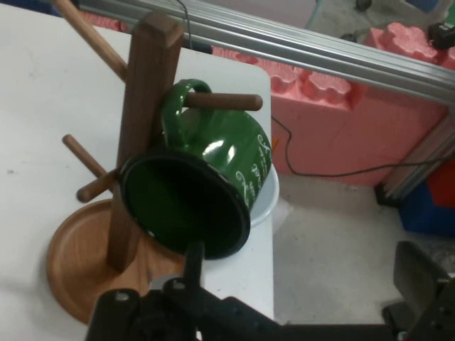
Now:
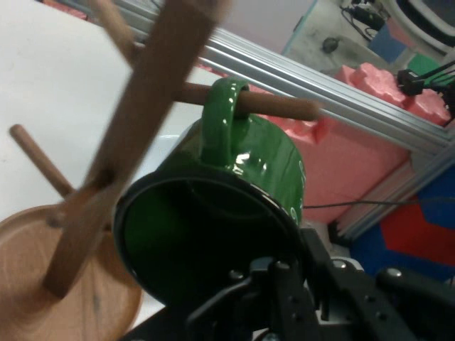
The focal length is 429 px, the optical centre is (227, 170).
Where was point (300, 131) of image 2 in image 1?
[334, 99]
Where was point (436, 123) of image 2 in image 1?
out of view
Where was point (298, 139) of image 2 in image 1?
[333, 108]
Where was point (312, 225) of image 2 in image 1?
[358, 189]
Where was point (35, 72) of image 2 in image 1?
[80, 84]
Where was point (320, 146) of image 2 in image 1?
[356, 112]
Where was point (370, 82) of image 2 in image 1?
[399, 41]
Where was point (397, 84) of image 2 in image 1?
[427, 39]
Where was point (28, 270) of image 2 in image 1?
[94, 251]
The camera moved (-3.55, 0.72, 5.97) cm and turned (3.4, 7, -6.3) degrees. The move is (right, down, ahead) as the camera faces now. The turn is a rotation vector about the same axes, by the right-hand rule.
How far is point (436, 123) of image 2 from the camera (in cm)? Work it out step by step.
Match in image 1: out of view, so can't triangulate
Depth ≈ 109.4 cm
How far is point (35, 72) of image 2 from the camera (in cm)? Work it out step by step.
Match in image 1: (80, 84)
Lens distortion: small
With the camera's turn undone = (80, 84) rotated by (-3.4, -7, 6.3) degrees = (30, 87)
Disparity in y = 87 - 72 = 15 px
Pixels from centre = 87 - 170 = -83 px
Depth = (focal length · move down - pixels from centre · move ahead) / disparity = (429 · 0.72 - (-83) · 5.97) / 15 = (308.88 - (-495.51)) / 15 = 804.39 / 15 = 53.6 cm
